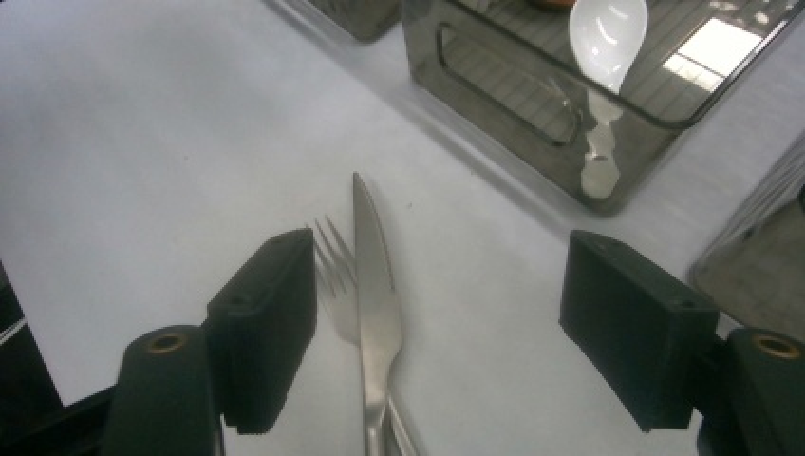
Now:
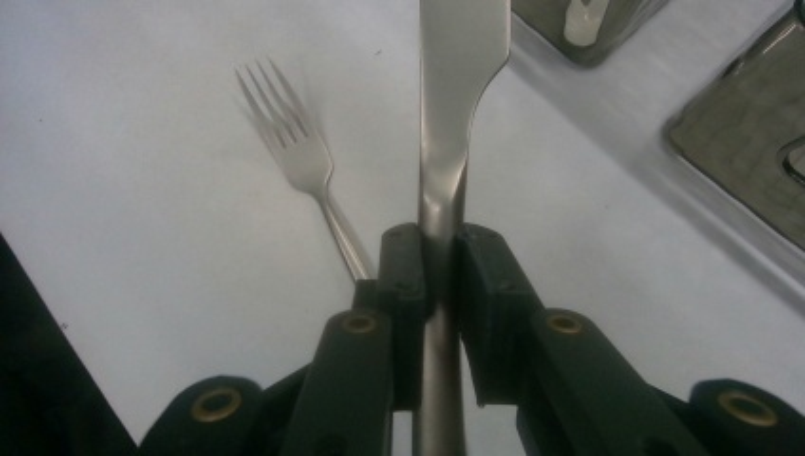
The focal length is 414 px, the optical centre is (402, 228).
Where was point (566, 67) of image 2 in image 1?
[585, 215]
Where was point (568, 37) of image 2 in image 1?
[585, 191]
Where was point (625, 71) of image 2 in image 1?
[643, 218]
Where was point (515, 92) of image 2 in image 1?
[540, 240]
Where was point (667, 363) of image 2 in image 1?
out of view
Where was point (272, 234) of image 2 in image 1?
[313, 386]
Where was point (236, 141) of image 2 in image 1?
hidden
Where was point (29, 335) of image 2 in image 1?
out of view
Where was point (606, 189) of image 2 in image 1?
hidden
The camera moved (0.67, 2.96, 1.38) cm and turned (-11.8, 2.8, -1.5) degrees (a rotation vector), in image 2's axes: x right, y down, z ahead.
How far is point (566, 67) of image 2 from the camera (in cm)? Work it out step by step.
In image 1: (585, 215)
Lens distortion: small
Corrected for the turn = (585, 215) rotated by (11.8, -2.8, 1.5) degrees = (567, 134)
Parallax in y = 134 - 67 = 67 px
Pixels from centre = 134 - 228 = -94 px
Depth = (focal length × move down - pixels from centre × move ahead) / parallax = (414 × 2.96 - (-94) × 1.38) / 67 = (1225.44 - (-129.72)) / 67 = 1355.16 / 67 = 20.2 cm
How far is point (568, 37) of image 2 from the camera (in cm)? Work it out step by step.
In image 1: (585, 191)
Lens distortion: small
Corrected for the turn = (585, 191) rotated by (11.8, -2.8, 1.5) degrees = (570, 109)
Parallax in y = 109 - 37 = 72 px
Pixels from centre = 109 - 228 = -119 px
Depth = (focal length × move down - pixels from centre × move ahead) / parallax = (414 × 2.96 - (-119) × 1.38) / 72 = (1225.44 - (-164.22)) / 72 = 1389.66 / 72 = 19.3 cm
